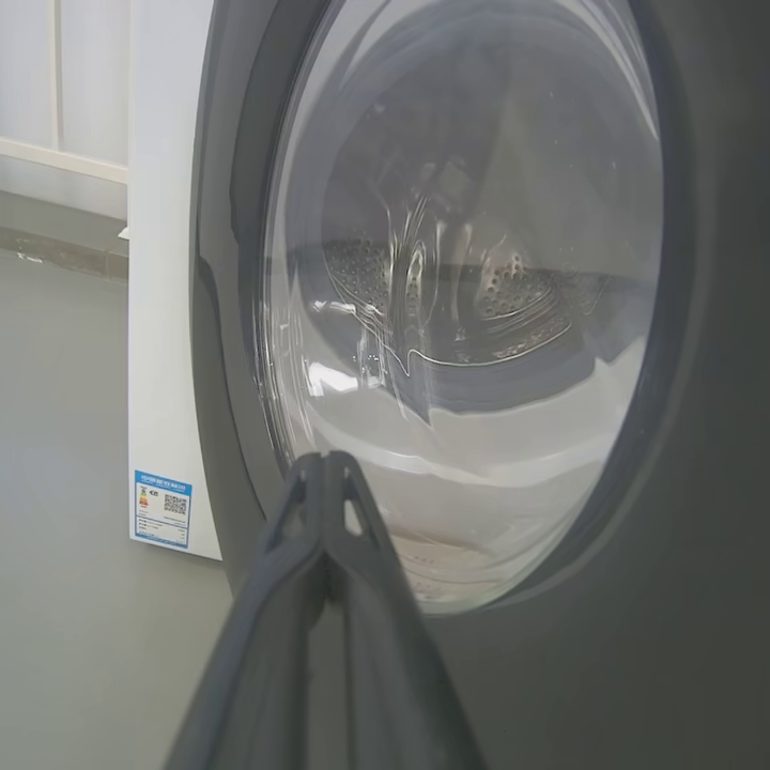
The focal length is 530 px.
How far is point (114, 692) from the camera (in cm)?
48.8
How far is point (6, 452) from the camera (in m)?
0.706
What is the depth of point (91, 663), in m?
0.505
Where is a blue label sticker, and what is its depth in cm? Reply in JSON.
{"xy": [162, 501], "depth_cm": 57.6}
